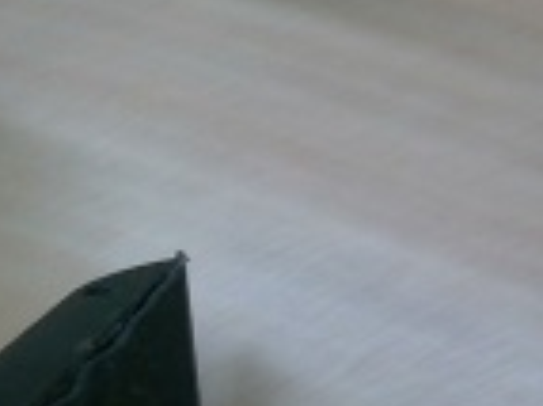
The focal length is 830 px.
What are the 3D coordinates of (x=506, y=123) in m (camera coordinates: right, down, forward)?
(0.033, -0.011, 0.114)

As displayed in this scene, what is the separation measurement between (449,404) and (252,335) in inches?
1.08

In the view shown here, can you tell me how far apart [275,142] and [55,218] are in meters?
0.032

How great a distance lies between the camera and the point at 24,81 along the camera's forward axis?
13.6 centimetres

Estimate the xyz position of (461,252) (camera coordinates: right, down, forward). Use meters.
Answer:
(0.025, 0.007, 0.108)

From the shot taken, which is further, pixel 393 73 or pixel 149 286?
pixel 393 73

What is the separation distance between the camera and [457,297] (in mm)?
106

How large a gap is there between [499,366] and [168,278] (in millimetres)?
43

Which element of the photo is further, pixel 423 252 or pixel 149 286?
pixel 423 252

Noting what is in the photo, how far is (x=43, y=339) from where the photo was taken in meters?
0.076

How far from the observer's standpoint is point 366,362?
0.345ft

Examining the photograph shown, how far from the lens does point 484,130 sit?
115 mm

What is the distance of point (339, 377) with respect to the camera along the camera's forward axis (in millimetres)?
105

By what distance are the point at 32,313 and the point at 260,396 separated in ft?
0.111

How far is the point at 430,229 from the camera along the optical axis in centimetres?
11.1

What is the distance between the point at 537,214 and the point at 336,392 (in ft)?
0.117

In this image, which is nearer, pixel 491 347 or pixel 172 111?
pixel 491 347

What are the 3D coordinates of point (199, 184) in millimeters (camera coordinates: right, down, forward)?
(-9, -3, 122)

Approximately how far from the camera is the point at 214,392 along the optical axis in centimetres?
10.9

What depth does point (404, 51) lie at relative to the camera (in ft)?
0.404

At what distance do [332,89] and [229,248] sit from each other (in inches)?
1.10
